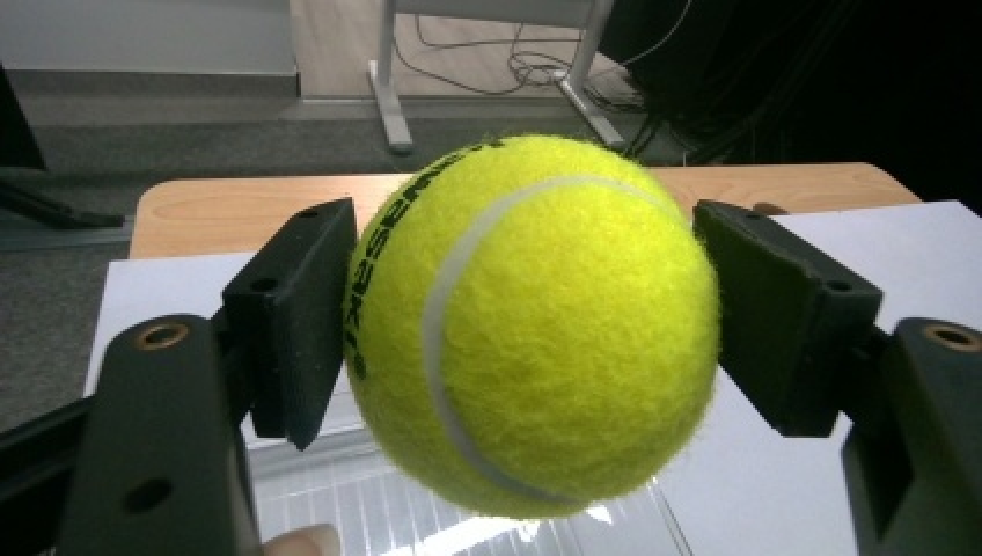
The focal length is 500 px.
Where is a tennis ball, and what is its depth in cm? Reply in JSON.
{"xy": [533, 300], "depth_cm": 6.0}
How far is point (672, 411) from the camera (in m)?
0.068
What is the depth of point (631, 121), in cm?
206.4
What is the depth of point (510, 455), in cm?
6.3
